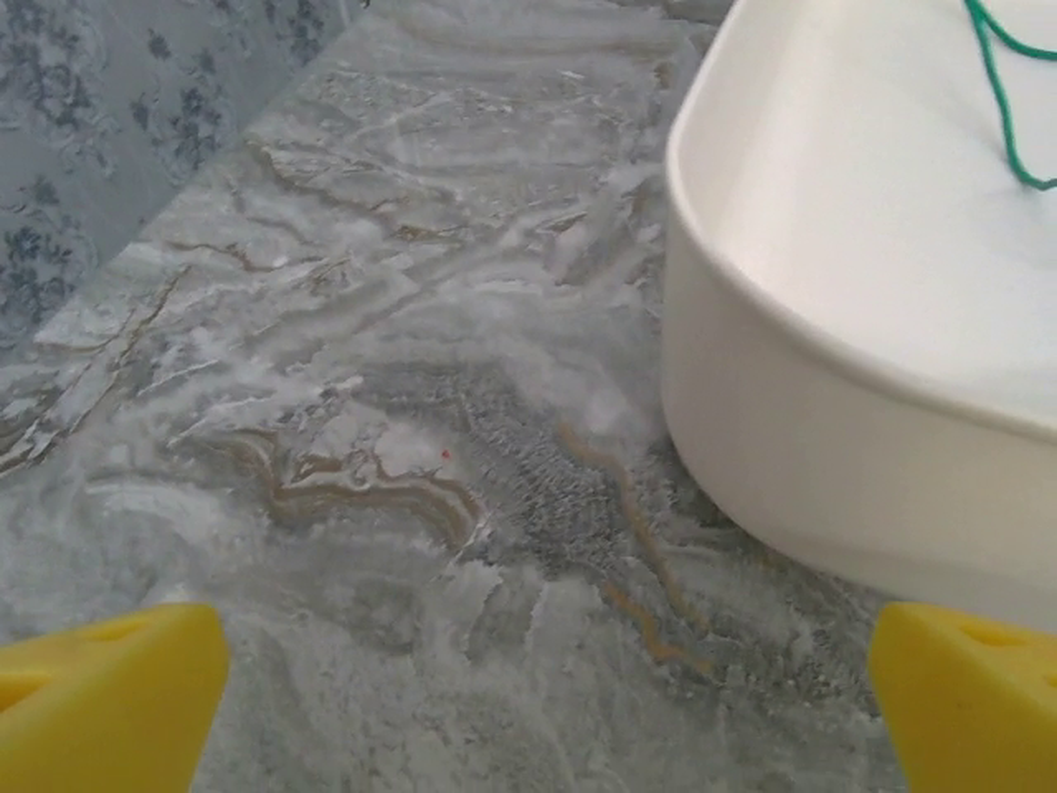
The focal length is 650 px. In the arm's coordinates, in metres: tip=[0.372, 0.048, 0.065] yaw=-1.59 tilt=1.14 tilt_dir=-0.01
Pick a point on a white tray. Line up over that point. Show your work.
White tray: at (861, 281)
Where the gripper would land: (552, 723)
Error right in the picture ≈ 0.096 m
Error up in the picture ≈ 0.120 m
Picture right, in the arm's axes = (cos(yaw), sin(yaw)) = (cos(-1.59), sin(-1.59)) = (-0.019, -1.000)
Picture up, in the arm's axes = (-sin(yaw), cos(yaw)) = (1.000, -0.019)
Move = error right × picture right + error up × picture up = 0.096 × (-0.019, -1.000) + 0.120 × (1.000, -0.019) = (0.118, -0.098) m
Goal = tip + move = (0.372, 0.048) + (0.118, -0.098) = (0.490, -0.050) m
Length of the move = √(0.118² + (-0.098)²) = 0.153 m
Lined up before moving (within 0.02 m)? 0.153 ≥ 0.02, so no
